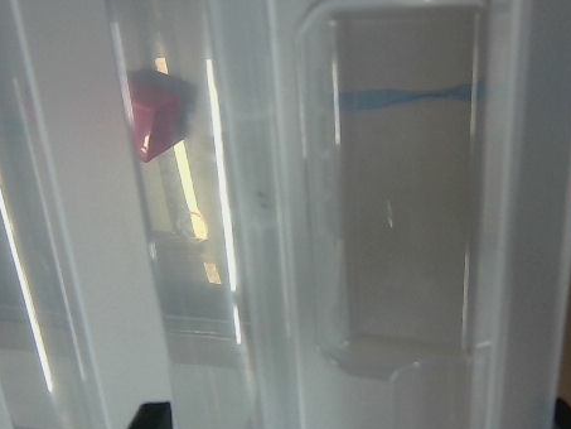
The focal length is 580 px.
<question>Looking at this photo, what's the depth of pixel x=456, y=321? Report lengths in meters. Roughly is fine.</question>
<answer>0.33 m.</answer>
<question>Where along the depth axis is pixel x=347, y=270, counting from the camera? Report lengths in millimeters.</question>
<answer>336 mm.</answer>
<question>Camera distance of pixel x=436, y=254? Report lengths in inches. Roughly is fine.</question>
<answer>13 in.</answer>
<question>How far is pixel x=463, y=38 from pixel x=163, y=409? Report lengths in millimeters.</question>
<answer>220 mm.</answer>
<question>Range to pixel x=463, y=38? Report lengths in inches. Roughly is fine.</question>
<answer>11 in.</answer>
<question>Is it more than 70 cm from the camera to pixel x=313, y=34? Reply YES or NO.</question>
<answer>NO.</answer>
